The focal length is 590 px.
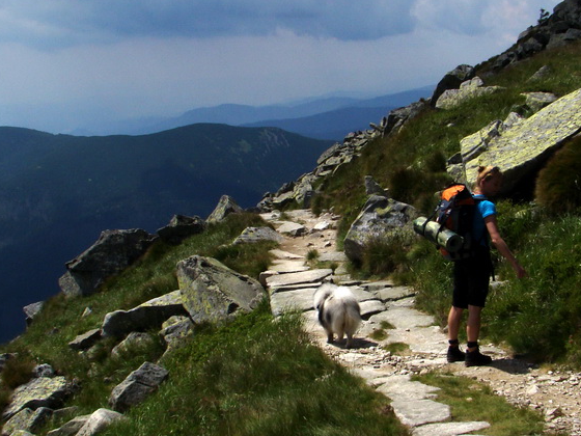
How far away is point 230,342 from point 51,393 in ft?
17.9

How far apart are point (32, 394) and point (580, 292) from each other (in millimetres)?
12181

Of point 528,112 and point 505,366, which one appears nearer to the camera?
point 505,366

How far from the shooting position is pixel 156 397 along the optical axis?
30.7ft

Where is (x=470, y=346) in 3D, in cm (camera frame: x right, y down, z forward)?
(235, 167, 742)

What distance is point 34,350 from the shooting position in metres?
18.5

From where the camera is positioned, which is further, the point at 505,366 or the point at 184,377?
the point at 184,377

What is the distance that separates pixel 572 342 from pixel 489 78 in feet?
87.7

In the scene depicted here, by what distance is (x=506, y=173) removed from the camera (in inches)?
463

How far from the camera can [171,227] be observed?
1145 inches

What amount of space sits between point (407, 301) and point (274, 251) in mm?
7028

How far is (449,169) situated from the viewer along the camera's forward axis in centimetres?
1510

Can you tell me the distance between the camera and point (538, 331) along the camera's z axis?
296 inches

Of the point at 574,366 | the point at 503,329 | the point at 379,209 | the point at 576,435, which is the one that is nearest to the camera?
the point at 576,435

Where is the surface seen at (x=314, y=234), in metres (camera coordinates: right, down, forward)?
(0.87, 0.57, 20.41)

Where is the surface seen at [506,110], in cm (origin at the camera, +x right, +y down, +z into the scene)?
(741, -368, 1956)

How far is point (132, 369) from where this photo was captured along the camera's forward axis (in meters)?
13.3

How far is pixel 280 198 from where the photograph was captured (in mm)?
34336

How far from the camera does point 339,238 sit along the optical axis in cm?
1747

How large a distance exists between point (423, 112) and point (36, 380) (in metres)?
20.0

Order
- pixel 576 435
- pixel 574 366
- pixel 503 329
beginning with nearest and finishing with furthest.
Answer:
pixel 576 435 < pixel 574 366 < pixel 503 329

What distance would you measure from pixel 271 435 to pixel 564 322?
426cm

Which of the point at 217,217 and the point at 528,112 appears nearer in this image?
the point at 528,112
